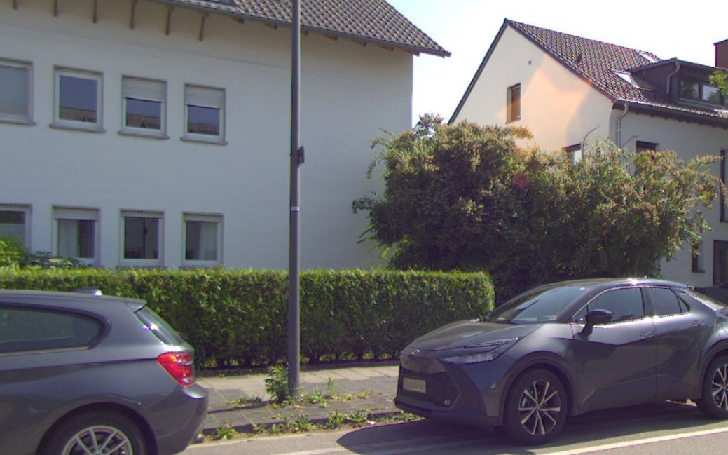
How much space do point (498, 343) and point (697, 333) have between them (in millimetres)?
2610

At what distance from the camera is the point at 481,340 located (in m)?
6.20

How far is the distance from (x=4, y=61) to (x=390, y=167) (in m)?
7.93

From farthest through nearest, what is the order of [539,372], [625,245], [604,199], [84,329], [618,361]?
1. [625,245]
2. [604,199]
3. [618,361]
4. [539,372]
5. [84,329]

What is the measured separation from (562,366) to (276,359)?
11.3 ft

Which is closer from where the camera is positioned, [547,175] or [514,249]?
[547,175]

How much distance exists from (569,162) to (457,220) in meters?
3.24

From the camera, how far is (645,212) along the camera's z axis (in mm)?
12846

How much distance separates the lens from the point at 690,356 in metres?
7.19

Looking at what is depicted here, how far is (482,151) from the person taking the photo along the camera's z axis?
14381 millimetres

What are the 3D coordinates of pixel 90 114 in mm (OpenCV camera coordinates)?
(-5551, -2207, 15237)

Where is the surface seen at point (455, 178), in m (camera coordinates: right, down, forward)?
(1.93, -0.97, 14.32)

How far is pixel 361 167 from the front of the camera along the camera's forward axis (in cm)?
1749

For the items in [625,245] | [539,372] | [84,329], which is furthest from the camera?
[625,245]

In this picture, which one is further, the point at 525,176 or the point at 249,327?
the point at 525,176

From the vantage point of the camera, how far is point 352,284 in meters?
11.1

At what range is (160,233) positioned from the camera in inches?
617

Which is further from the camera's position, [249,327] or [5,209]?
[5,209]

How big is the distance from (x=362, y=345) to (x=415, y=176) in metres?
4.36

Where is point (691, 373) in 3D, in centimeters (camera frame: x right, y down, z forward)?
(361, 154, 718)

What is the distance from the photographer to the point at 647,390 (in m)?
7.94

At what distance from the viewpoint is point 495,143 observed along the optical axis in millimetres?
14550

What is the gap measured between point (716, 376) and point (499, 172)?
24.7ft
